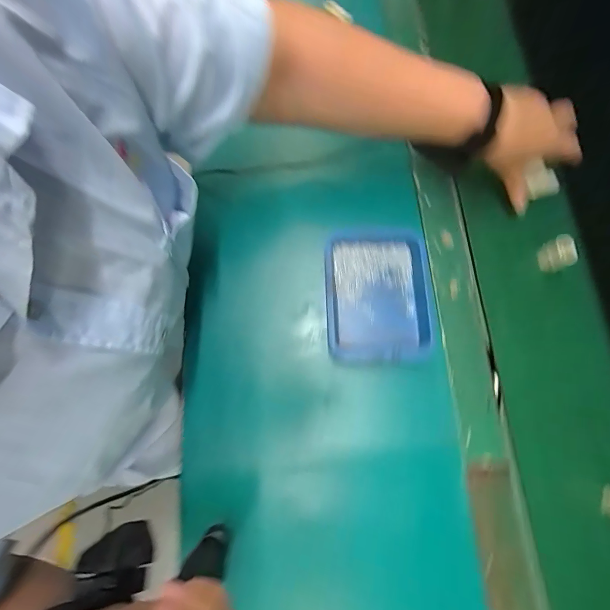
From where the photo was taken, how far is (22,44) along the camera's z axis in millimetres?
154

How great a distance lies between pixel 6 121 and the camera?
0.457ft

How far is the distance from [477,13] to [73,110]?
0.791 m

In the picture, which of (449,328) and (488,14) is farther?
(488,14)

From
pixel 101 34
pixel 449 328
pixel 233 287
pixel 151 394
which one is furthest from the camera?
pixel 233 287

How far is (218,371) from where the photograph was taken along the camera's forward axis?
1.453 ft

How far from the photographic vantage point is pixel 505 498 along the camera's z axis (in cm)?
32.9

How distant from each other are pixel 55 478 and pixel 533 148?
1.677ft

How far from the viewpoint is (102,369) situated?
21.5 centimetres

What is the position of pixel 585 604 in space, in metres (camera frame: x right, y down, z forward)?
(0.354, 0.378, 0.398)

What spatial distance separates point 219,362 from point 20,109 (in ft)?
1.113

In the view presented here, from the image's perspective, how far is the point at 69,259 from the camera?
0.648 feet

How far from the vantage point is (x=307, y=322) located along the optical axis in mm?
391

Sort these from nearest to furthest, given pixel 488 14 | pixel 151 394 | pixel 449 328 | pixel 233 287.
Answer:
pixel 151 394
pixel 449 328
pixel 233 287
pixel 488 14

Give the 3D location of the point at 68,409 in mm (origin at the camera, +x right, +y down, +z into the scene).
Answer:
(-149, 66, 199)

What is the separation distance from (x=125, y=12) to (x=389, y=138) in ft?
0.866

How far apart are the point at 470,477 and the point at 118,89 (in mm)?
464

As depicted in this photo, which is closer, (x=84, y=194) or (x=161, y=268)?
(x=84, y=194)

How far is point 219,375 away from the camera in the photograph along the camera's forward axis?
0.444 meters

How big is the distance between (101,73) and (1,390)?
19.2 centimetres

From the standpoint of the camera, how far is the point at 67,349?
0.646ft

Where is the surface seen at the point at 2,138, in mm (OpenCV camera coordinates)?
(-130, -72, 136)

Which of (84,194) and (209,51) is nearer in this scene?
(84,194)
